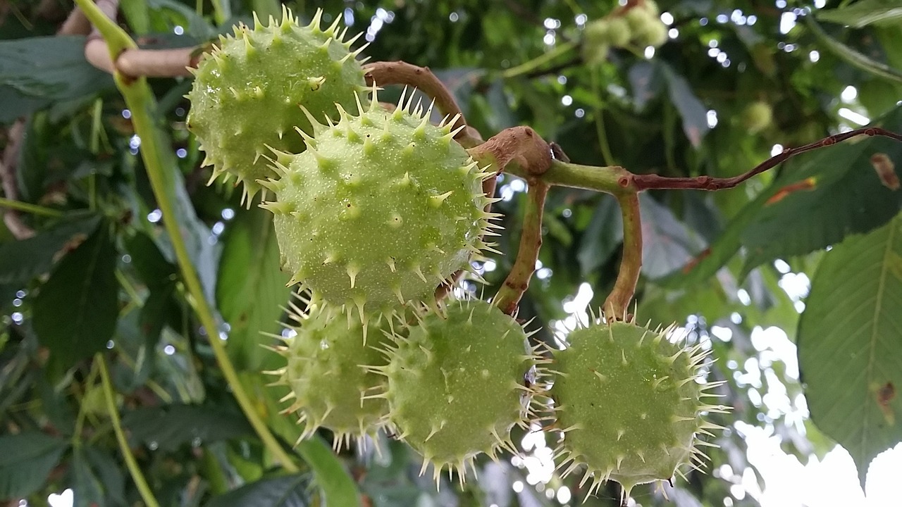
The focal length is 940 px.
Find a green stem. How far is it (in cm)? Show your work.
Pixel: (524, 252)
Endpoints: (507, 313), (544, 182)
Size in pixels = √((544 - 507)² + (313 - 182)²) = 136 px
Physical size ≈ 3.5 cm
Distance = focal length × physical size / size in pixels = 940 × 3.5 / 136 = 24.2 cm
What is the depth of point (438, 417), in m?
0.22
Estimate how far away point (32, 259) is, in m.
0.35
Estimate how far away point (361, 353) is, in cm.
25.0
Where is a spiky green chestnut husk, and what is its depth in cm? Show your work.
Pixel: (378, 208)
Endpoints: (279, 243), (488, 174)
Size in pixels = √((488 - 279)² + (243 - 174)²) = 220 px
Physical size ≈ 4.6 cm
Distance = focal length × physical size / size in pixels = 940 × 4.6 / 220 = 19.7 cm
